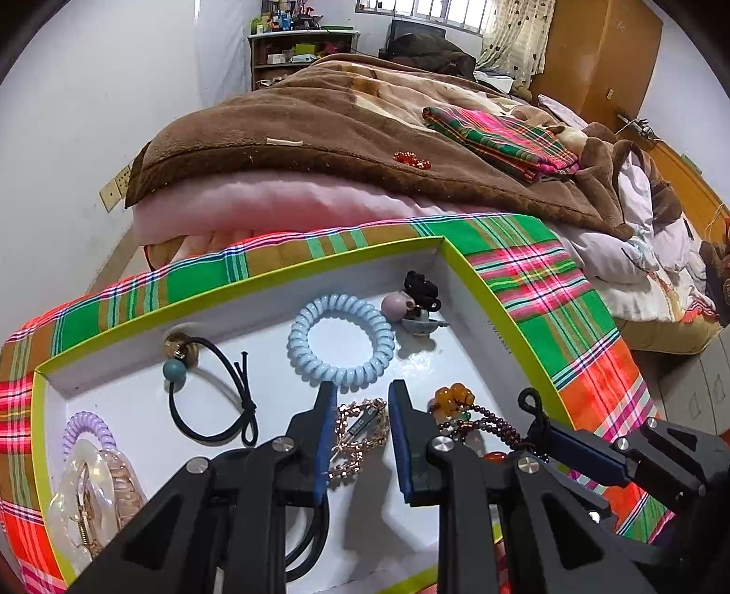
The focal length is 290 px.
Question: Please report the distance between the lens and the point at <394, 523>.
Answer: roughly 10 cm

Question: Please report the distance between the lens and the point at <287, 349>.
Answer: roughly 15 cm

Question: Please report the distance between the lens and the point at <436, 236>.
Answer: roughly 16 cm

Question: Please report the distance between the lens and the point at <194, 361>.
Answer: roughly 13 cm

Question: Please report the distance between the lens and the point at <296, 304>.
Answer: roughly 15 cm

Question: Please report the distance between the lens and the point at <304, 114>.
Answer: roughly 32 cm

